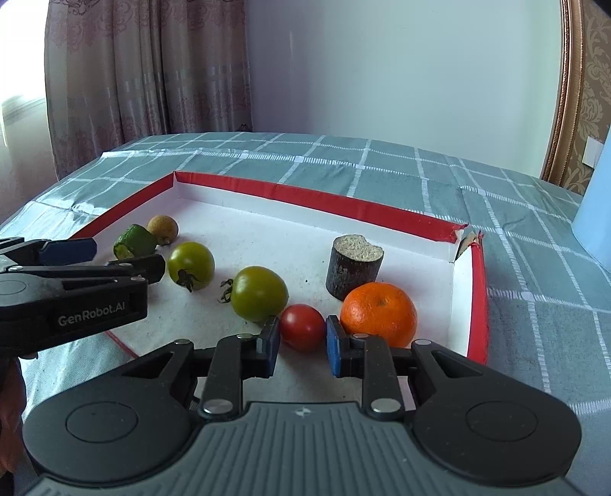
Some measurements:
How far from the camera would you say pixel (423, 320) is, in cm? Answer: Looks like 17.7 cm.
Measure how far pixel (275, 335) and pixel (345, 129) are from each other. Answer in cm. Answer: Roughly 108.9 cm in a straight line.
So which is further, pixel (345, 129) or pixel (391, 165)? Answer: Pixel (345, 129) is deeper.
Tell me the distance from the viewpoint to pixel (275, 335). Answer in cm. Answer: Depth: 11.2 cm.
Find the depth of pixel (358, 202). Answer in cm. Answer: About 23.9 cm.
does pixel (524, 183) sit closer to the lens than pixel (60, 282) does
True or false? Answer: False.
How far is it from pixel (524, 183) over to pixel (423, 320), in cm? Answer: About 44.0 cm apart.
